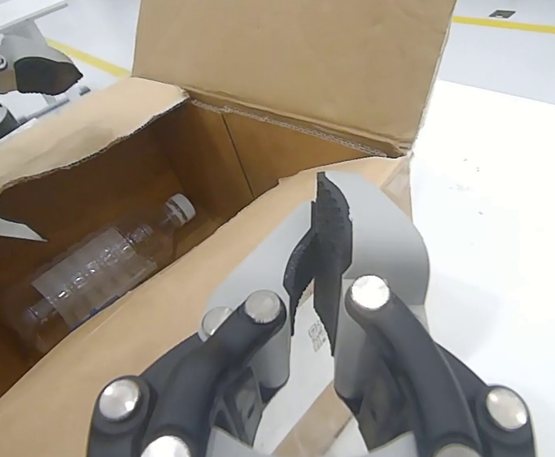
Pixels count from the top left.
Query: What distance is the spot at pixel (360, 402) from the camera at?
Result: 0.091 meters from the camera.
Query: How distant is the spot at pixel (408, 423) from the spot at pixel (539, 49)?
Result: That's roughly 2.177 meters.
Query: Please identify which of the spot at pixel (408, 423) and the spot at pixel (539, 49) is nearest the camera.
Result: I'd say the spot at pixel (408, 423).
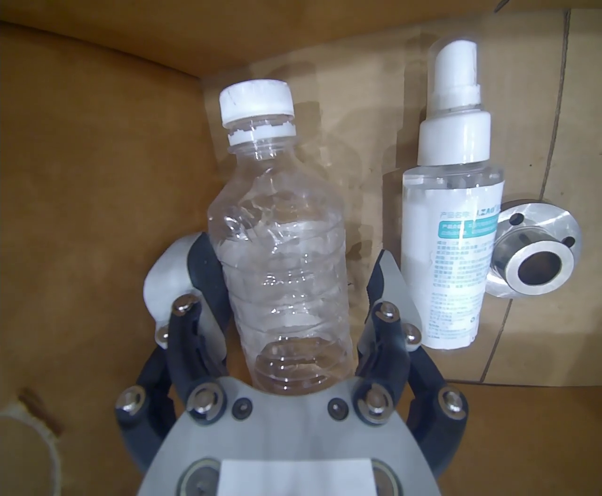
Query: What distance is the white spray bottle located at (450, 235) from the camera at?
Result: 0.094 meters from the camera.
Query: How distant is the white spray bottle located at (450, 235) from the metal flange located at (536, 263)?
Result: That's roughly 0.055 meters.
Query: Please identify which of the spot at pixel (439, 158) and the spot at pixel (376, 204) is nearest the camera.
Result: I'd say the spot at pixel (439, 158).
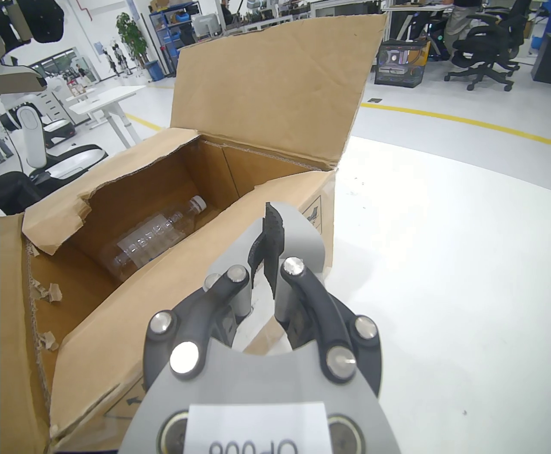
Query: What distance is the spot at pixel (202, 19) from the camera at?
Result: 3.584 meters from the camera.
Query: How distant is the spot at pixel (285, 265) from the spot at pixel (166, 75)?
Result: That's roughly 5.784 meters.
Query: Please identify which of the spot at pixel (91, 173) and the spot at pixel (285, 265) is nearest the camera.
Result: I'd say the spot at pixel (285, 265).
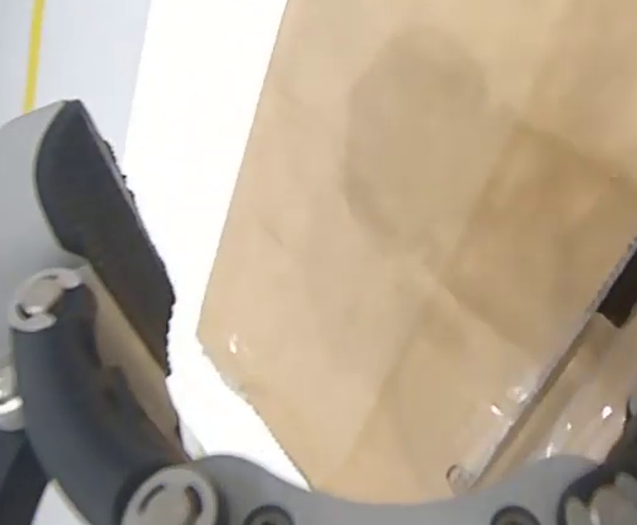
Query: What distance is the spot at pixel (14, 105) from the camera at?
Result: 2.456 meters from the camera.
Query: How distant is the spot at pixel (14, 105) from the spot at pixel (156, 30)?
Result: That's roughly 2.271 meters.
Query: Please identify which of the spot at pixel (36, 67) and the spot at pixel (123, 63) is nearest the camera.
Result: I'd say the spot at pixel (123, 63).
